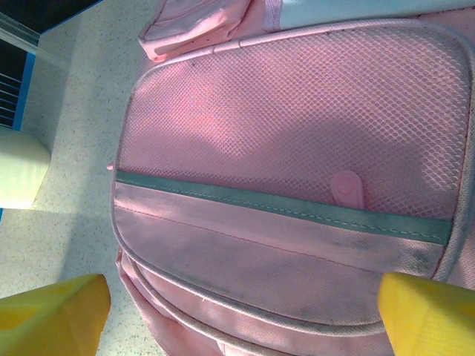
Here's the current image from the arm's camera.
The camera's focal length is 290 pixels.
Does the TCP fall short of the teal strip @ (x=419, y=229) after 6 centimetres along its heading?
no
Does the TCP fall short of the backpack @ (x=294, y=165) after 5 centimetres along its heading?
yes
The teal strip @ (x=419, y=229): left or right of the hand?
right
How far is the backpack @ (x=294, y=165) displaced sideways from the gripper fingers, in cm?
right 2.7 centimetres
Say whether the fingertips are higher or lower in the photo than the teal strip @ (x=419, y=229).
lower
